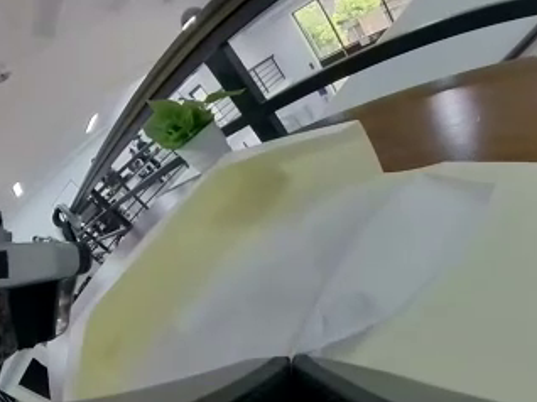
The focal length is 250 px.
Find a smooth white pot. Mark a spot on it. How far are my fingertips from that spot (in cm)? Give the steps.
Where the fingertips would meet: at (275, 354), depth ≈ 10.7 cm
Smooth white pot: at (208, 144), depth ≈ 46.4 cm
Ahead = object depth - fingertip depth = 46.4 - 10.7 = 35.7 cm
Right of the fingertips ≈ -15.4 cm
Down from the fingertips ≈ -22.7 cm
Total distance = sqrt(ahead^2 + right^2 + down^2) = sqrt(35.7^2 + (-15.4)^2 + (-22.7)^2) = 45.0 cm
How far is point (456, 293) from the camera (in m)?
0.116
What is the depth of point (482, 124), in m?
0.194
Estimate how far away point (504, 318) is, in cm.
9.4
